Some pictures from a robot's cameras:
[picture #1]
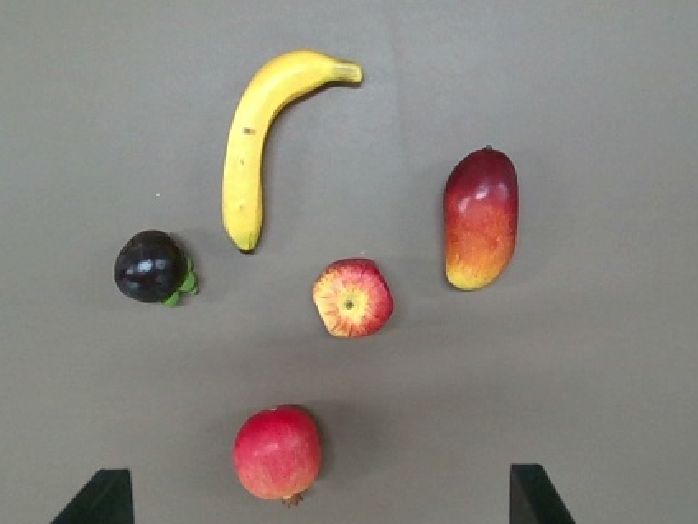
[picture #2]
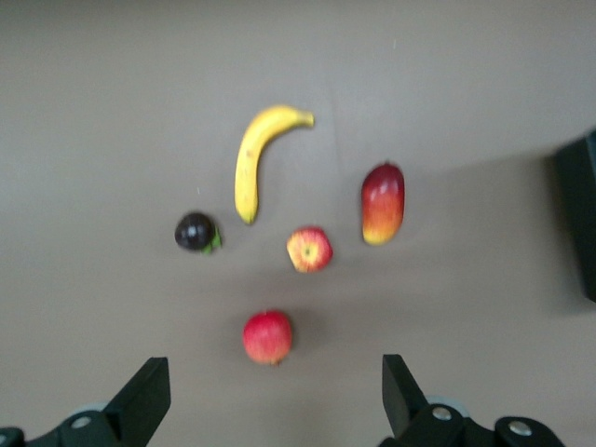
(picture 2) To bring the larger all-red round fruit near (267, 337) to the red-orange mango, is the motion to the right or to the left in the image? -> right
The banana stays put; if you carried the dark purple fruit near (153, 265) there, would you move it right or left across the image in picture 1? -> right
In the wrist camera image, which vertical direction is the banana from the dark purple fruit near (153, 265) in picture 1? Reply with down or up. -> up
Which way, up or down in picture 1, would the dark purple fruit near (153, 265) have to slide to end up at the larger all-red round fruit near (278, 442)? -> down
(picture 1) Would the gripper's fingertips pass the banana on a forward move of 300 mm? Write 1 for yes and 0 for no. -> 0
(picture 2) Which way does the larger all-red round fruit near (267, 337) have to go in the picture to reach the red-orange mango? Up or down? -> up
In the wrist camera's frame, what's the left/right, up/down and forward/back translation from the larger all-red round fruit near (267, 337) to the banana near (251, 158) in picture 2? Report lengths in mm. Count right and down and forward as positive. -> -22, -265, -7
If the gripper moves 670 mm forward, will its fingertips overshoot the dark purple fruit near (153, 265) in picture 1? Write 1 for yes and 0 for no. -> 1
